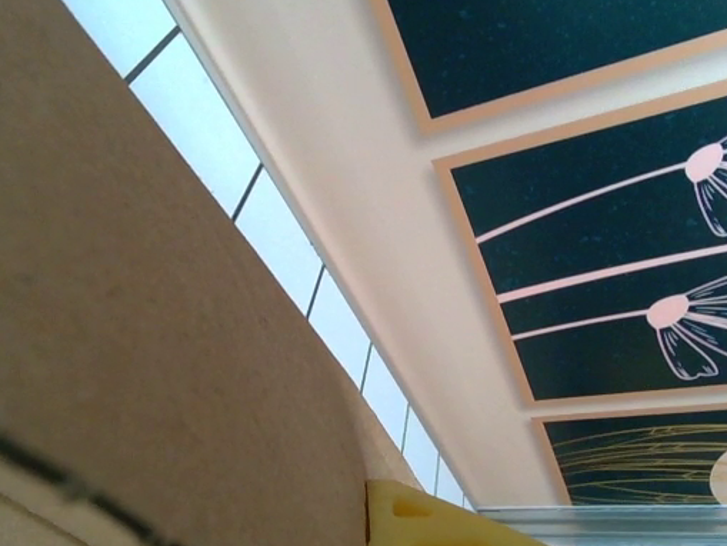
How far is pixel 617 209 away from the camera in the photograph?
42.8cm

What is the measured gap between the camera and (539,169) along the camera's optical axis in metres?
0.416

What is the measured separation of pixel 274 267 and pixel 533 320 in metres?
0.261

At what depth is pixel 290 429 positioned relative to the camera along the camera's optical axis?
0.247ft

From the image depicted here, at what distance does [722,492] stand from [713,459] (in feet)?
0.271

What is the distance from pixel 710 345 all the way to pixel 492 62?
1.098 ft

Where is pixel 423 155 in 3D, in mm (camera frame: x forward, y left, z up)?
(422, -44, 86)

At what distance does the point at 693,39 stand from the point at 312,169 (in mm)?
260

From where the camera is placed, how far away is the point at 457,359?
1.900ft

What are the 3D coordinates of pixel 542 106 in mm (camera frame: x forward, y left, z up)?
(384, -119, 110)

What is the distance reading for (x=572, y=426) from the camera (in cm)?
63.1

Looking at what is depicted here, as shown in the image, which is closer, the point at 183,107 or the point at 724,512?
the point at 183,107

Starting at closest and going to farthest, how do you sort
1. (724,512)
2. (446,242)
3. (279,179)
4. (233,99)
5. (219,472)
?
(219,472)
(233,99)
(279,179)
(446,242)
(724,512)

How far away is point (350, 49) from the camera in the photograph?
37.6cm

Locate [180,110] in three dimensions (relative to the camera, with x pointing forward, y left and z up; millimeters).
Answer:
(327, 106, 93)

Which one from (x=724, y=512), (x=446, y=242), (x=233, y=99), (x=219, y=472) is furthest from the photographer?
(x=724, y=512)

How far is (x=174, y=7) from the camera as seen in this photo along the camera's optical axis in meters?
0.341

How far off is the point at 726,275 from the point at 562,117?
0.199 metres

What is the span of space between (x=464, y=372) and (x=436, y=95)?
1.011 ft

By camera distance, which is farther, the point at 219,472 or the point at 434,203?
the point at 434,203

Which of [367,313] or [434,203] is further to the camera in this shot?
[367,313]

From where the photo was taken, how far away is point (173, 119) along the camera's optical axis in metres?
0.320

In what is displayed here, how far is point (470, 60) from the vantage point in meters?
0.370
